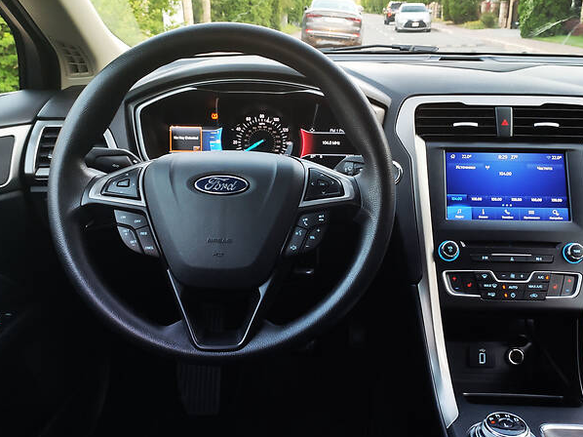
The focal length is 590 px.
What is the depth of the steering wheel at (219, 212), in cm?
65.0
